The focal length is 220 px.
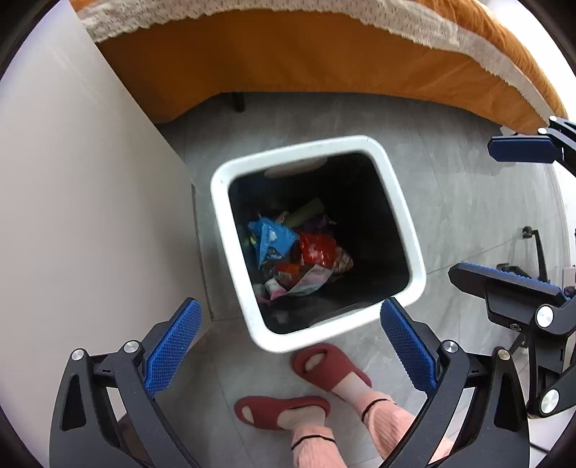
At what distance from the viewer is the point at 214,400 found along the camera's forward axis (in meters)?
0.461

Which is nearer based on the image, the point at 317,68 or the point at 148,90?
the point at 148,90

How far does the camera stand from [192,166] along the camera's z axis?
20.92 inches

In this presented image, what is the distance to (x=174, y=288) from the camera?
0.286m

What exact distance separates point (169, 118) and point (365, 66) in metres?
0.462

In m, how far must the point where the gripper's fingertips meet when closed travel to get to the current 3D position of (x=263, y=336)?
0.102

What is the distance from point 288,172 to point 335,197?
6.81 inches

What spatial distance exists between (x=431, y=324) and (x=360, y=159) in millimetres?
544

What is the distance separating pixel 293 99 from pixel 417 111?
454mm

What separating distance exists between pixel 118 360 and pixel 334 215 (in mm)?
446

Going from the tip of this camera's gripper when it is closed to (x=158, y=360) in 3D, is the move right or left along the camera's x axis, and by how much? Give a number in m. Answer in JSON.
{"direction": "left", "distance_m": 0.049}

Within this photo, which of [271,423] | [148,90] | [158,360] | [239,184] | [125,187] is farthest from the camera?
[271,423]

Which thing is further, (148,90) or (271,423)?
(271,423)

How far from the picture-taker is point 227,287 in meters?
0.503

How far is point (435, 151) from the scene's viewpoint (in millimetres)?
588

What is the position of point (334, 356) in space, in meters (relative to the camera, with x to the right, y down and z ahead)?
(0.108, 0.270, 0.461)

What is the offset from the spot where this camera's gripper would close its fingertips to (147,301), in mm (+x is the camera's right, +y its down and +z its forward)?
(-155, 32, 72)

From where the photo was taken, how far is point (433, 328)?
51.9 cm

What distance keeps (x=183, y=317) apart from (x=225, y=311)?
43.8 cm

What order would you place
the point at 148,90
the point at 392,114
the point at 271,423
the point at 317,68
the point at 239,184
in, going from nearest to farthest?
the point at 239,184 → the point at 148,90 → the point at 317,68 → the point at 271,423 → the point at 392,114

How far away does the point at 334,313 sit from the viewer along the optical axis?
10.10 inches

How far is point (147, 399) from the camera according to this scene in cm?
4.2

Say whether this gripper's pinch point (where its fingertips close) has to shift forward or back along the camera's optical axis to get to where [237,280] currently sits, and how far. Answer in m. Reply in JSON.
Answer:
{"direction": "forward", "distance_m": 0.082}

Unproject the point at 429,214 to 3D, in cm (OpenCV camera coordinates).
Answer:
(41.6, -8.0, 55.7)

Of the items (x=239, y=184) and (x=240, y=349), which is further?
(x=240, y=349)

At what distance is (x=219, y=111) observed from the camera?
0.555 m

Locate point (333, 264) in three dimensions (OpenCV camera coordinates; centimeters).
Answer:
(9.3, 4.8, 44.6)
